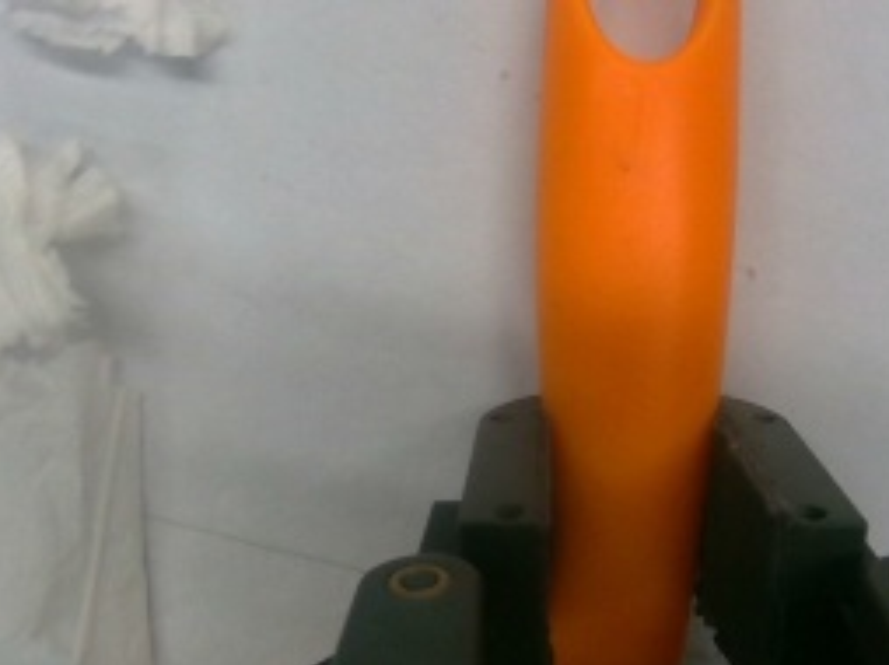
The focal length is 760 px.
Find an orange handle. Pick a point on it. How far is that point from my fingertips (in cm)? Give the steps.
Where the fingertips would meet: at (618, 463), depth: about 11.2 cm
Orange handle: at (638, 113), depth: about 7.9 cm
Forward = object depth - fingertip depth = 7.9 - 11.2 = -3.3 cm
Right of the fingertips: about 0.0 cm
Down from the fingertips: about -3.8 cm
Straight-line distance = sqrt(forward^2 + right^2 + down^2) = sqrt((-3.3)^2 + 0.0^2 + (-3.8)^2) = 5.0 cm
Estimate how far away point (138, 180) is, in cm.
10.5
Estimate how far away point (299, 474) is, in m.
0.109
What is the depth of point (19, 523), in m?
0.101
